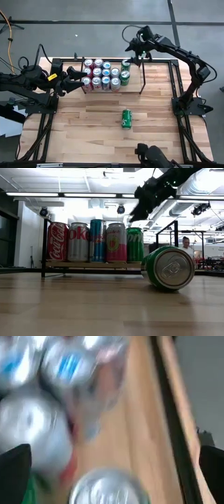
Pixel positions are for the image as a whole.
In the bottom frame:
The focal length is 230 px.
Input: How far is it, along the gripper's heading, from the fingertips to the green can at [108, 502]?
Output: It's 30 millimetres.
